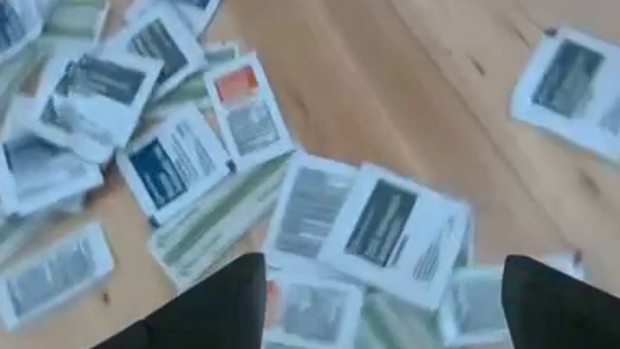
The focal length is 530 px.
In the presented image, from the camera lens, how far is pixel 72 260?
0.887 ft

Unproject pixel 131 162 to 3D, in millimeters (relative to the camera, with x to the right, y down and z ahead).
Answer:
(-92, -6, 281)

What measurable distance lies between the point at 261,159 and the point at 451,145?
3.63 inches

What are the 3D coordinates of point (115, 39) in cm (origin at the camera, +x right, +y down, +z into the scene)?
(-11.0, -7.6, 30.6)

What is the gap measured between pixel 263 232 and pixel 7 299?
0.136m

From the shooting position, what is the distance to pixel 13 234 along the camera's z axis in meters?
0.282

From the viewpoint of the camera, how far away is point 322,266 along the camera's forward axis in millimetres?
240

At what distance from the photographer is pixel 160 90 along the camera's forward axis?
11.28 inches

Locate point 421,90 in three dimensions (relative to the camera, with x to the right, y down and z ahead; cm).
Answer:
(5.5, -4.1, 26.0)

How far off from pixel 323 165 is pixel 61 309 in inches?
5.77

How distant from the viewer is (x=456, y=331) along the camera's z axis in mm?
219

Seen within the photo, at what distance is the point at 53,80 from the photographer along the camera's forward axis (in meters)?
0.290

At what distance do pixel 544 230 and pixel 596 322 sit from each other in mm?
166

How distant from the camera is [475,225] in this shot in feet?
0.763

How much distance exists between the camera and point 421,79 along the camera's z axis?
26.2cm

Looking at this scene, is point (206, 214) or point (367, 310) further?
point (206, 214)

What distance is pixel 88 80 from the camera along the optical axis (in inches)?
11.05

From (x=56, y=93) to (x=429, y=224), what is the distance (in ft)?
0.659

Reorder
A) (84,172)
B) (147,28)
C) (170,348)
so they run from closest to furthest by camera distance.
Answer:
(170,348), (84,172), (147,28)

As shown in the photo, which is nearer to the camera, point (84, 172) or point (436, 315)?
point (436, 315)

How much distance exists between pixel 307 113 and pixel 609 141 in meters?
0.141

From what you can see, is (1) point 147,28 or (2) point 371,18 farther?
(1) point 147,28

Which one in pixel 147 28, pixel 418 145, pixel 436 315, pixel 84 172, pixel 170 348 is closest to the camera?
pixel 170 348
